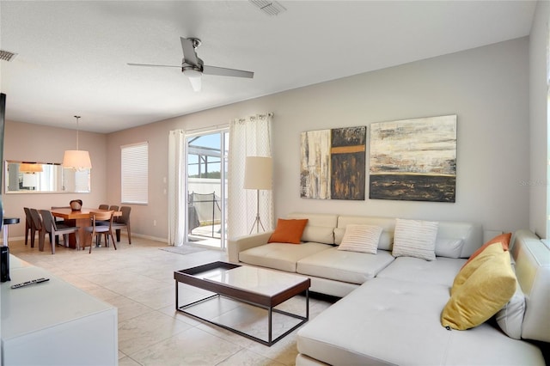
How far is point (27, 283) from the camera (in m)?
1.702
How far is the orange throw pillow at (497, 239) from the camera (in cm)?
245.6
